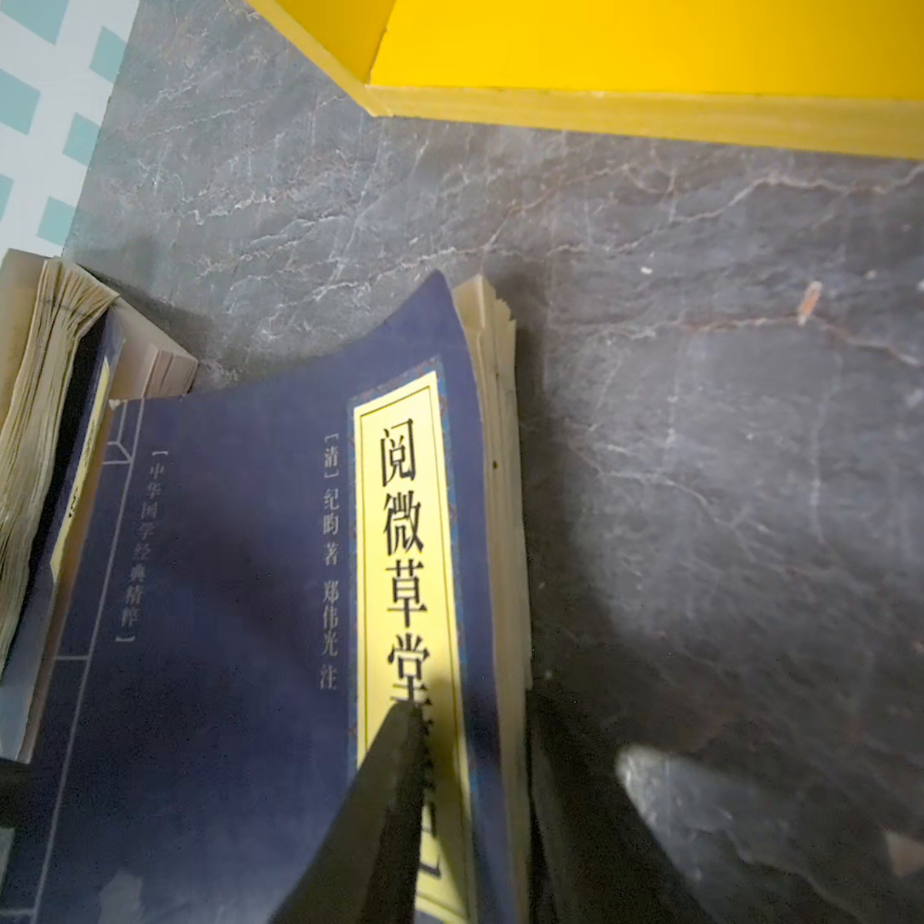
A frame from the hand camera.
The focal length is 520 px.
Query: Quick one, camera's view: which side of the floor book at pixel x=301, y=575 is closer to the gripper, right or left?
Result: right
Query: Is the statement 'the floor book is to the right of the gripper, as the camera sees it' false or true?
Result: false
